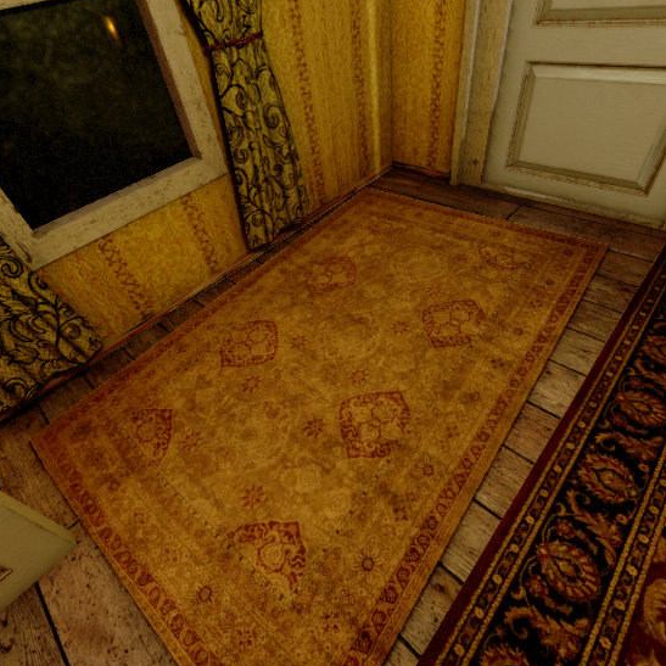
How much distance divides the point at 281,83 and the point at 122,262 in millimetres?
1315

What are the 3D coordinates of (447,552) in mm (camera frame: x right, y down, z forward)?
(362, 696, 1274)

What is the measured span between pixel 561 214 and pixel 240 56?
2.08m

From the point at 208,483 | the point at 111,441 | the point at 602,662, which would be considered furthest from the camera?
the point at 111,441

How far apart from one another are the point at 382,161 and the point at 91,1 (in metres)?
2.12

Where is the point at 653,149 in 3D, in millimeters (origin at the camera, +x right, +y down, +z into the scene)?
(1701, -983, 2093)

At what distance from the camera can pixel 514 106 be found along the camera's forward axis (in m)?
2.40

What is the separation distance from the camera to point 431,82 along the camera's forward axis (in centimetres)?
259

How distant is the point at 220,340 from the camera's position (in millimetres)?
2033

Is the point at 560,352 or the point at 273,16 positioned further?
the point at 273,16

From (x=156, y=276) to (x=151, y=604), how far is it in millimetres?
1485

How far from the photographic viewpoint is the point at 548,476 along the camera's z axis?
1388 millimetres

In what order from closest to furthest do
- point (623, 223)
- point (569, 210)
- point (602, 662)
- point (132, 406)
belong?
1. point (602, 662)
2. point (132, 406)
3. point (623, 223)
4. point (569, 210)

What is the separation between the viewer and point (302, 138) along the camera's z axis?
240 cm

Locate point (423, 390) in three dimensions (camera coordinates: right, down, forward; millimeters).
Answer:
(381, 241, 1682)

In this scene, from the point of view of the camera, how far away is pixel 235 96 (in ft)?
6.06

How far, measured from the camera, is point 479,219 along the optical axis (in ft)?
8.27

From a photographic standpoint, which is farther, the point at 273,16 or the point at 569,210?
the point at 569,210

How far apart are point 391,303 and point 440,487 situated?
975 mm

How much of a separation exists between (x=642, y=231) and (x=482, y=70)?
1.34 meters

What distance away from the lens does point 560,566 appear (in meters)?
1.21

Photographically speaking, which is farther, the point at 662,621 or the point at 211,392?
the point at 211,392

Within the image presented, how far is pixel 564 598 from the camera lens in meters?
1.16
